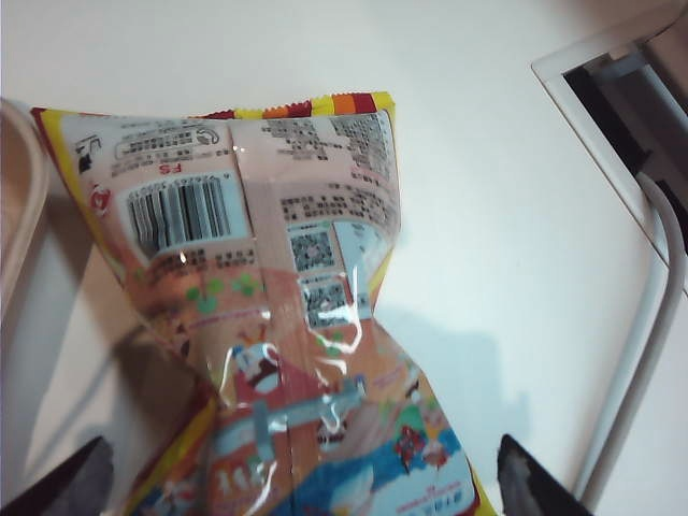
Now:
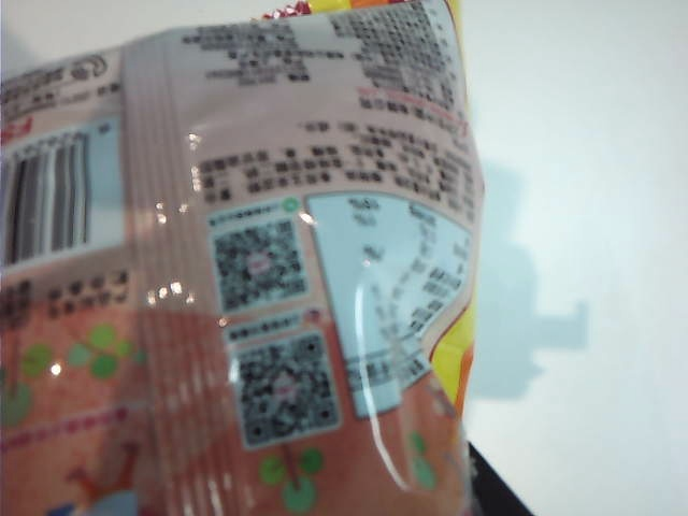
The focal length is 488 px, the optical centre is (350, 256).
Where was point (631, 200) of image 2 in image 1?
hidden
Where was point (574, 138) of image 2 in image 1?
hidden
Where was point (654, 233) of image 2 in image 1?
hidden
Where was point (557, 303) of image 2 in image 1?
hidden
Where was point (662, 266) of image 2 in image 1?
hidden
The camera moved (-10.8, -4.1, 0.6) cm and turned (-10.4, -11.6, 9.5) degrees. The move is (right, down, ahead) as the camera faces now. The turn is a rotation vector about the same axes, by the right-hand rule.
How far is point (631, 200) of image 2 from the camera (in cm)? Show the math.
Match in image 1: hidden, so can't triangulate
Depth by eye ≈ 22.3 cm
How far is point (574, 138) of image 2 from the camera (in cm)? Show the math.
Match in image 1: hidden, so can't triangulate
Depth by eye ≈ 22.8 cm
